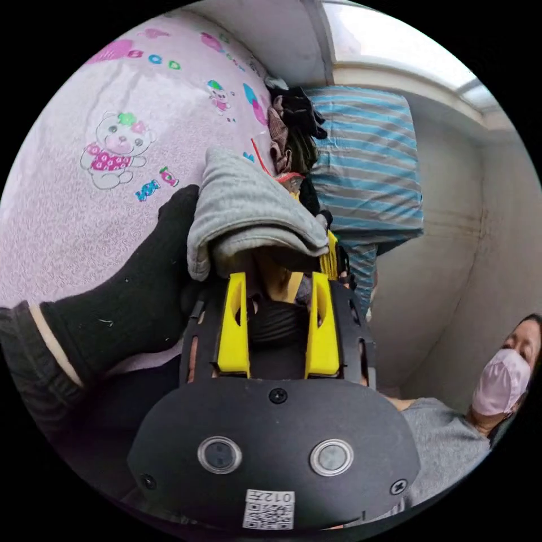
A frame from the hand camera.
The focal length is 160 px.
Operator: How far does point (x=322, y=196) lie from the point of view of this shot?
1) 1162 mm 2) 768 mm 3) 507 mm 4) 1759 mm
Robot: 1)
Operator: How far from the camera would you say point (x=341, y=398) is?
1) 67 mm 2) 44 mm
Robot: 2)
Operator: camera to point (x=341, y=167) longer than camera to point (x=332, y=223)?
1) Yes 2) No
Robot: 2)
